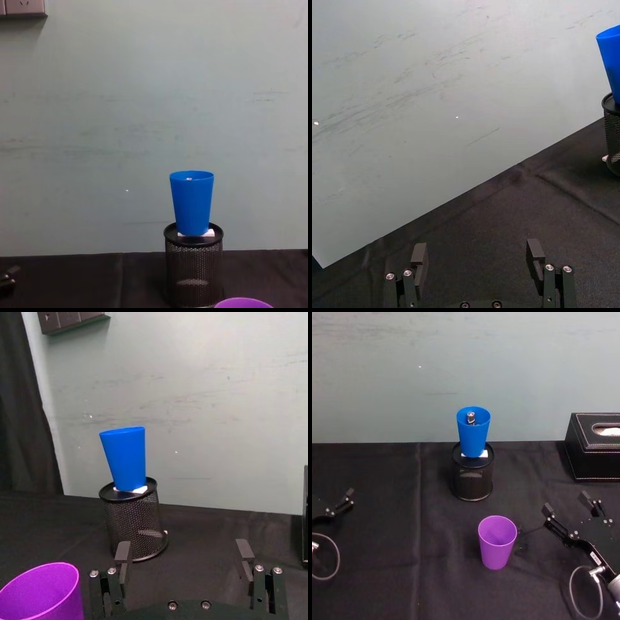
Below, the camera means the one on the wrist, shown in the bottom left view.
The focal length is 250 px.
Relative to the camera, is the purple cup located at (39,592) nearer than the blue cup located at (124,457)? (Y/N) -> Y
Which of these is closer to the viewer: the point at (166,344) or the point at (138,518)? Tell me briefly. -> Going with the point at (138,518).
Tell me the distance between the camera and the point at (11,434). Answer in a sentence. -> It's 35.9 inches away.
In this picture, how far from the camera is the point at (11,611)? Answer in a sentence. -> The depth is 8.6 inches.
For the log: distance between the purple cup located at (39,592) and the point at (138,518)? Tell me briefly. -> Around 5.4 inches, point to point.
